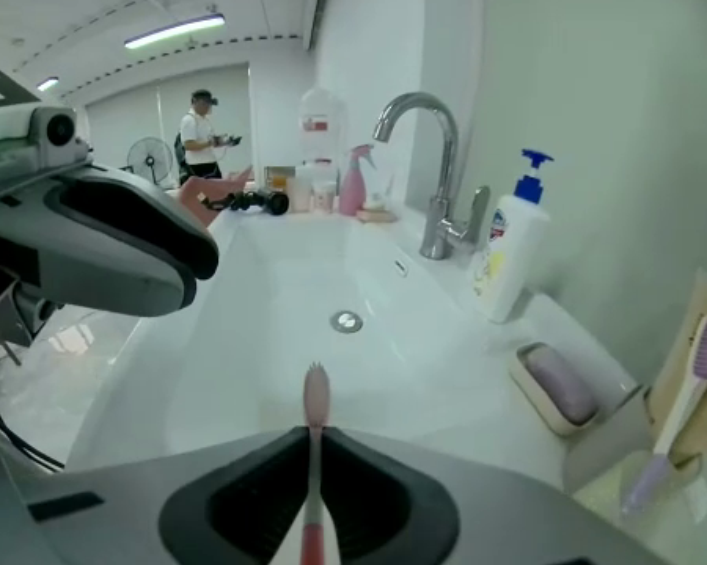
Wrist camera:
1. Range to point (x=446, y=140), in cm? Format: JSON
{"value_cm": 34.7}
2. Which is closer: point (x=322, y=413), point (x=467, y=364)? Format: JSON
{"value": "point (x=322, y=413)"}
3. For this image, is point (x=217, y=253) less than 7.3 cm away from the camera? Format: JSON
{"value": false}
